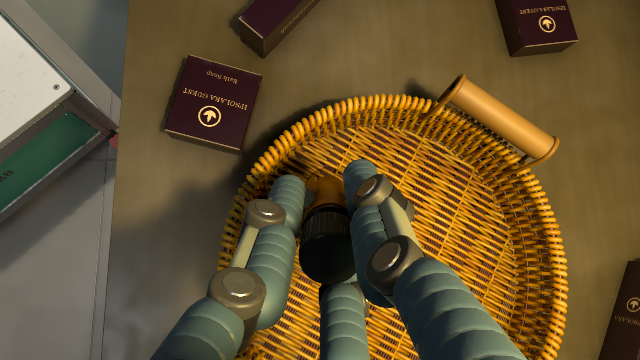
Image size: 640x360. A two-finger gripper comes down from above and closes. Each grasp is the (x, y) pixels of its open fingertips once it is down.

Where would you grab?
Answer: [[153, 117], [276, 105]]

